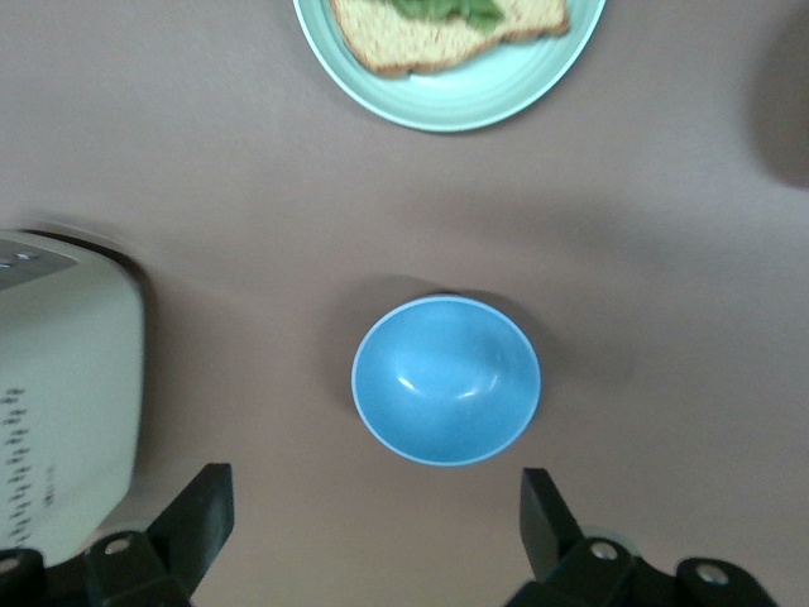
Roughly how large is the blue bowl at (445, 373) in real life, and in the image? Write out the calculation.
Physical size ≈ 13.5 cm
Edge pixels: (352, 380), (540, 380)
Size in the image = 540 − 352 = 188 px
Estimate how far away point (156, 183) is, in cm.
37.2
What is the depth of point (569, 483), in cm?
43.4
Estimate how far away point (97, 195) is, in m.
0.38
